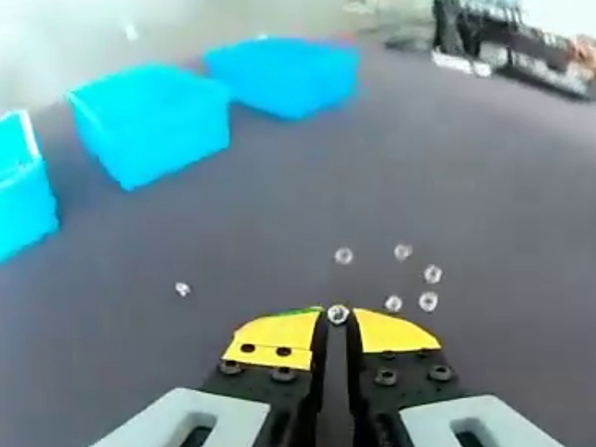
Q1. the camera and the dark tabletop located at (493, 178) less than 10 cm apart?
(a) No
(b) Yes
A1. a

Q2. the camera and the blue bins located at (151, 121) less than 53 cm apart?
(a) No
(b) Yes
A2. b

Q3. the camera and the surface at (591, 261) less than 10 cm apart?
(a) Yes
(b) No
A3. b

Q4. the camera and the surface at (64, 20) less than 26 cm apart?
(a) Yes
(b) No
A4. b

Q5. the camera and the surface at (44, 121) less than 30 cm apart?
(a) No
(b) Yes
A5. a

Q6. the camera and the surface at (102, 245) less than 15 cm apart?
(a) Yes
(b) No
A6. b

